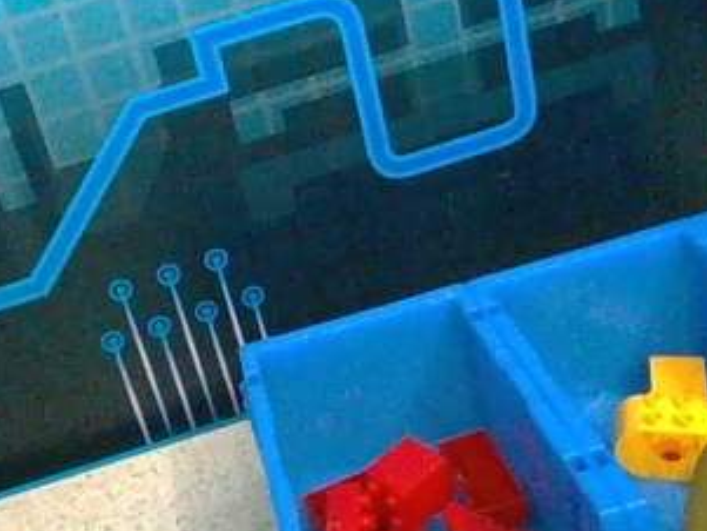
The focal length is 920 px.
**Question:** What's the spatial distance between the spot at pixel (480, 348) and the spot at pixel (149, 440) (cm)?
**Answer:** Approx. 29.4 centimeters

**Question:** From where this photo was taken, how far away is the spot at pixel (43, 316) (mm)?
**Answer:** Approx. 652 millimeters

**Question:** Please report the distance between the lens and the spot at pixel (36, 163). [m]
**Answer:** Approx. 0.601 meters

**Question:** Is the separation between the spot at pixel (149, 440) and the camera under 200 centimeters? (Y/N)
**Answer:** Y

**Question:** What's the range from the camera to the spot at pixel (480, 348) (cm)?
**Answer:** Approx. 57.3 centimeters

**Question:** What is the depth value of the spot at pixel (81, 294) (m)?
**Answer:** Approx. 0.653 meters

